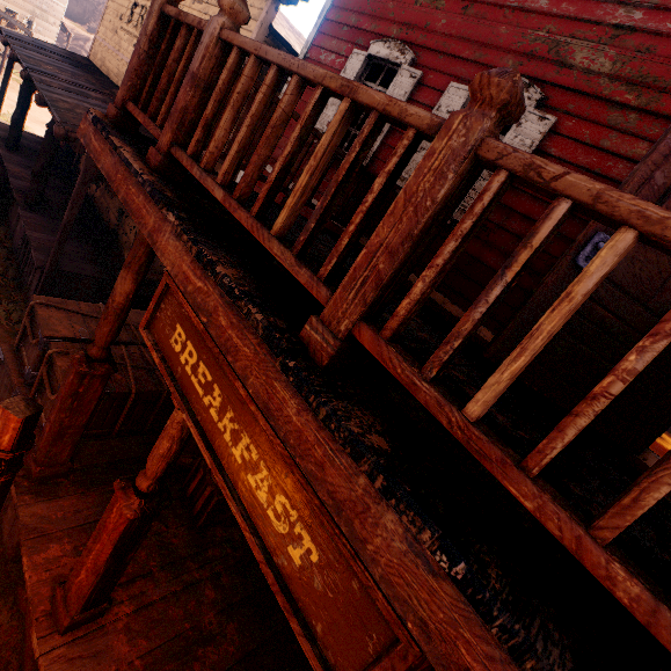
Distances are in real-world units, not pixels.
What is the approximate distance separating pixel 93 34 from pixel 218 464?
55.3 m

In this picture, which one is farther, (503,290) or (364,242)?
(364,242)

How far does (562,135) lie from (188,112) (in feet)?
12.1

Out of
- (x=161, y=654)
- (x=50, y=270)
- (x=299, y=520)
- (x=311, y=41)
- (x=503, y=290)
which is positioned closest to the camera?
(x=503, y=290)

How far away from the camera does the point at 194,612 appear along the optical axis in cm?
408

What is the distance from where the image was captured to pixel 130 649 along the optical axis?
3.57 meters

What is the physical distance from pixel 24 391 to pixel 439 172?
20.6 ft

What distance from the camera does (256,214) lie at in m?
1.81

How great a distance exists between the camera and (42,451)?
13.8 feet

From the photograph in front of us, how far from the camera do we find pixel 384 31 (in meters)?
5.35

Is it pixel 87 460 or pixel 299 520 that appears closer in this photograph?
pixel 299 520

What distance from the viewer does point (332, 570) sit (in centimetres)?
121

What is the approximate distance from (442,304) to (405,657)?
379 cm

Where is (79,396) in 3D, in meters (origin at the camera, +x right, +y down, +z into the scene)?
(-2.66, 0.63, 3.97)

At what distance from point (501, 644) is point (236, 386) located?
1164 millimetres

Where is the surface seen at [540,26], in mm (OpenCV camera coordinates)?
(2308, -3479, 4012)

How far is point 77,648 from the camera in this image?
3392 mm

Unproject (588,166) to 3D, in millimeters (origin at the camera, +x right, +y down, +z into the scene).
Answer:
(2538, -1701, 3597)

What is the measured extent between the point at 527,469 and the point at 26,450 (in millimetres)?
2808

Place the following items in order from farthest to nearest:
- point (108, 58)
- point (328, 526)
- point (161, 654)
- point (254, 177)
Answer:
point (108, 58) > point (161, 654) > point (254, 177) > point (328, 526)

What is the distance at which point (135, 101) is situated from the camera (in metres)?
2.92

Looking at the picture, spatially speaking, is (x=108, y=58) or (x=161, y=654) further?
(x=108, y=58)

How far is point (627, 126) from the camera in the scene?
3423mm
